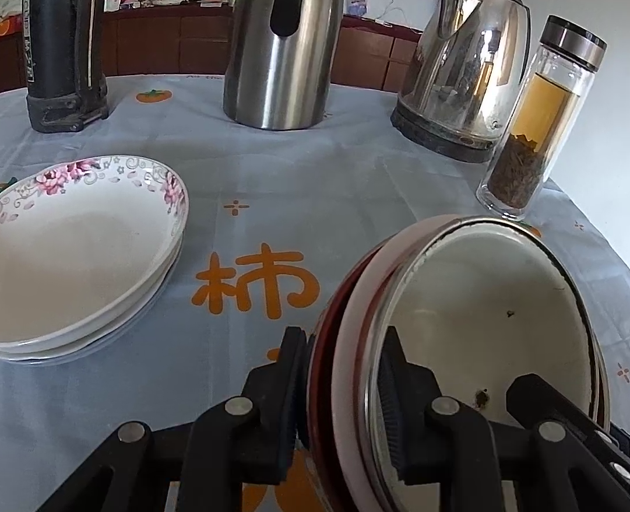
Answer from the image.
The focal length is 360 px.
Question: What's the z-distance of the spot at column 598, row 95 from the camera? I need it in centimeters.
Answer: About 122.6 cm.

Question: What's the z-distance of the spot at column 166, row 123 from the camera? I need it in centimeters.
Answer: About 37.4 cm.

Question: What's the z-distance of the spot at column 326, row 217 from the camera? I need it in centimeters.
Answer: About 28.9 cm.

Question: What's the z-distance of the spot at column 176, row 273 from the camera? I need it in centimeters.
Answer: About 22.4 cm.

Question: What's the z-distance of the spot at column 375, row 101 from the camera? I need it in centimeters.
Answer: About 53.2 cm.

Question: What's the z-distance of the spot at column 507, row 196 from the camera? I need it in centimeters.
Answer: About 33.3 cm.

